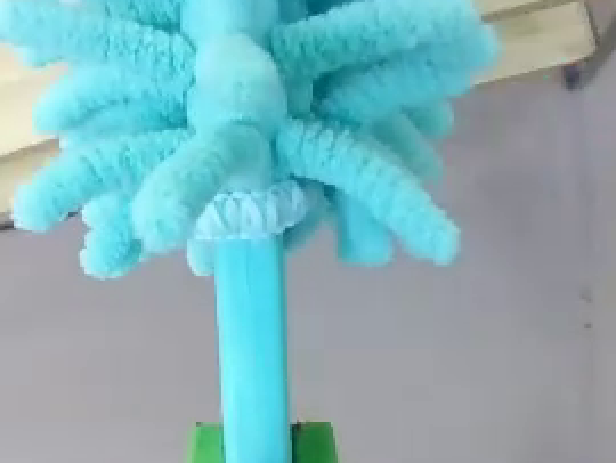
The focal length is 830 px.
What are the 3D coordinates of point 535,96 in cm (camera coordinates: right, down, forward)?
(15.5, -9.2, 54.5)

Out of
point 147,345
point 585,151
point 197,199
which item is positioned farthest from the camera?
point 147,345

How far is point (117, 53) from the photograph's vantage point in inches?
4.19

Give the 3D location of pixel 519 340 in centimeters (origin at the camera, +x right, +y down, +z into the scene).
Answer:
(14.9, 7.6, 56.6)

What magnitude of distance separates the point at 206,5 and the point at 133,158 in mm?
23

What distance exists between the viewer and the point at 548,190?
550 mm

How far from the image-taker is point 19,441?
2.237 feet

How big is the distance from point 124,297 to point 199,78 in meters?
0.555

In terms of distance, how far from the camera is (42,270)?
0.652 metres

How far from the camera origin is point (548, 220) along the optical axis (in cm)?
55.2

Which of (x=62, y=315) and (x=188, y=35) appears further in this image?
(x=62, y=315)

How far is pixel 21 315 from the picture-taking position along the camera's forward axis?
0.663 m

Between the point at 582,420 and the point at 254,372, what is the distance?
507 millimetres

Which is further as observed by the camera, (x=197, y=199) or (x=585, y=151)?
(x=585, y=151)

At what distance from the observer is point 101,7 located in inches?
4.21

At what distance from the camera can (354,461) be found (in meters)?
0.607

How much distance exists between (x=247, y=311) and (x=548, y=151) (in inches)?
18.73

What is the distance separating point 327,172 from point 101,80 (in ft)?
0.109

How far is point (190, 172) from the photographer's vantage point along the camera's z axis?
0.320ft

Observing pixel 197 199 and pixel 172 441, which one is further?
pixel 172 441

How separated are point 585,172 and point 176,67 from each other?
483mm

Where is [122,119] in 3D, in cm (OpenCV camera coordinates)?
(-2.5, -1.5, 11.1)

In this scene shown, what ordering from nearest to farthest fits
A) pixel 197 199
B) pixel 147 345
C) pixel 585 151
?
pixel 197 199 → pixel 585 151 → pixel 147 345
